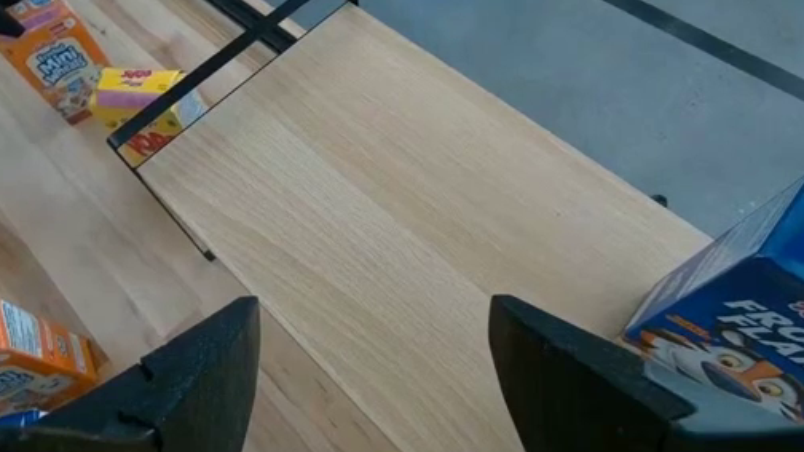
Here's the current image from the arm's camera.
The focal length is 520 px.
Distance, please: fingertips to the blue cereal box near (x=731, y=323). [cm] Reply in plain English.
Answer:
The separation between the fingertips and the blue cereal box near (x=731, y=323) measures 14.7cm.
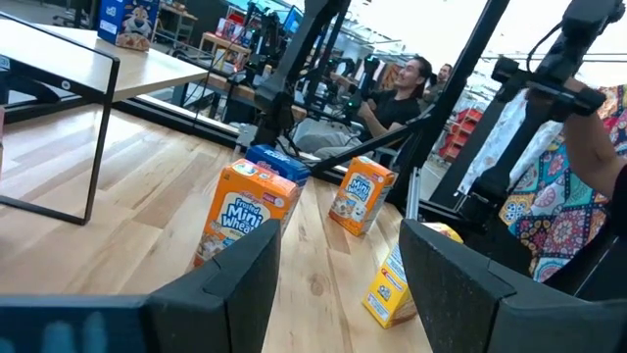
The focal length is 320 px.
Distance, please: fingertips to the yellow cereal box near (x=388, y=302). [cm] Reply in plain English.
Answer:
The separation between the fingertips and the yellow cereal box near (x=388, y=302) measures 30.0cm.
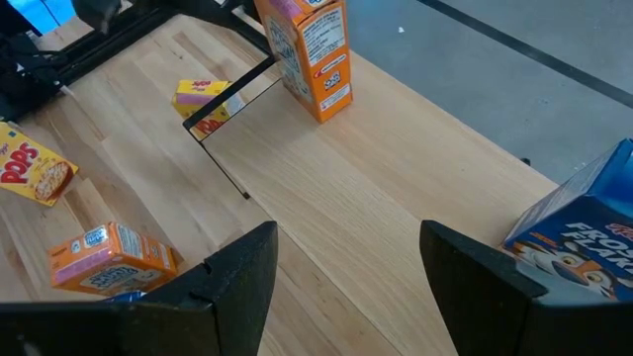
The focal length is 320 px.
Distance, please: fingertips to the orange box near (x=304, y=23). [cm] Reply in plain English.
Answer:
The separation between the fingertips and the orange box near (x=304, y=23) measures 17.0cm.
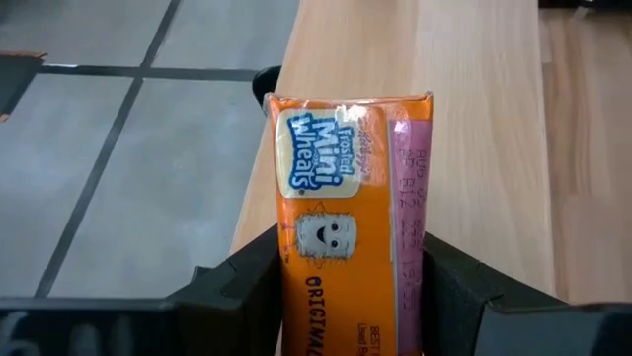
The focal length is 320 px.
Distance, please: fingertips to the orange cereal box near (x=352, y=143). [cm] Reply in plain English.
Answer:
The separation between the fingertips and the orange cereal box near (x=352, y=143) measures 4.5cm.
